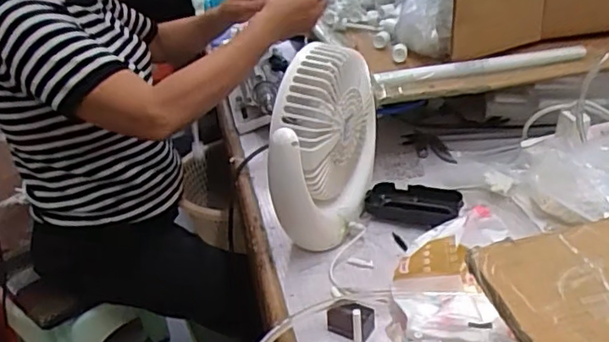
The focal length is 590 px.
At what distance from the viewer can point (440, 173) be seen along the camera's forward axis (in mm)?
787

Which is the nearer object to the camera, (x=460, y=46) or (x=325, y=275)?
(x=325, y=275)

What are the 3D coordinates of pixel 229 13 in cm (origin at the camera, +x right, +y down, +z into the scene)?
(-12.7, -27.0, 99.2)

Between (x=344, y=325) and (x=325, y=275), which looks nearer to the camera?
(x=344, y=325)

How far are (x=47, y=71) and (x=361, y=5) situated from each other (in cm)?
51.6

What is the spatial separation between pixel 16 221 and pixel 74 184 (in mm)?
495

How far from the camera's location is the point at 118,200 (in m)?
0.954

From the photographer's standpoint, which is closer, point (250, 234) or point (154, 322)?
point (250, 234)

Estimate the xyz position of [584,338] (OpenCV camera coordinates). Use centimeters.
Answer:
(16.8, 10.0, 35.1)

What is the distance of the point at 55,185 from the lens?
3.066ft

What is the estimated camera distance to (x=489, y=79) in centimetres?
75.7

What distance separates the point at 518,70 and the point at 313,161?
35.1cm

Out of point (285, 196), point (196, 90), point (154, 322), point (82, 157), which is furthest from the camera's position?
point (154, 322)

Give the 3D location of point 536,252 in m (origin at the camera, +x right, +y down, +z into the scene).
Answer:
(0.167, 0.058, 0.418)

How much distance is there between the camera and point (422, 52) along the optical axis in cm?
81.4

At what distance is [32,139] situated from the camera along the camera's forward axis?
0.889 m

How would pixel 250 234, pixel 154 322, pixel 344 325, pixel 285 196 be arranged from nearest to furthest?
pixel 344 325 → pixel 285 196 → pixel 250 234 → pixel 154 322

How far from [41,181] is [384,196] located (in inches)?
21.98

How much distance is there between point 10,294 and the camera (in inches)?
42.24

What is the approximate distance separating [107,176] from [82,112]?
7.48 inches

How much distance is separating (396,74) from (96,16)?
0.499 m

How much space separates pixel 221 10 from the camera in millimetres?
1007

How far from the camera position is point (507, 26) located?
0.812 m
